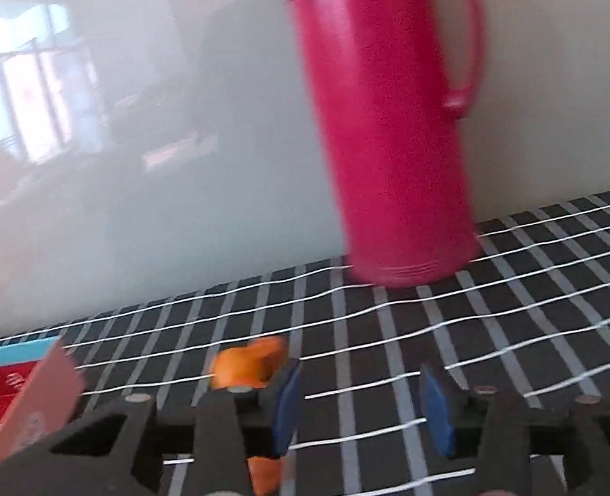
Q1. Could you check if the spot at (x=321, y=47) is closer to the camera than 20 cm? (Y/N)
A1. N

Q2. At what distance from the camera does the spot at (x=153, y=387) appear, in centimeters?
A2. I'd say 37.8 cm.

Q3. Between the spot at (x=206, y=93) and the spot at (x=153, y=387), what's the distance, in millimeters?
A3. ~299 mm

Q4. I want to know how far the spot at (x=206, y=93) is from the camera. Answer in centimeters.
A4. Close to 47.3 cm.

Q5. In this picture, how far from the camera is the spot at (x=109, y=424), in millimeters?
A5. Its depth is about 81 mm.

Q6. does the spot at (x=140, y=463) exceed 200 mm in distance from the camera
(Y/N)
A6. N

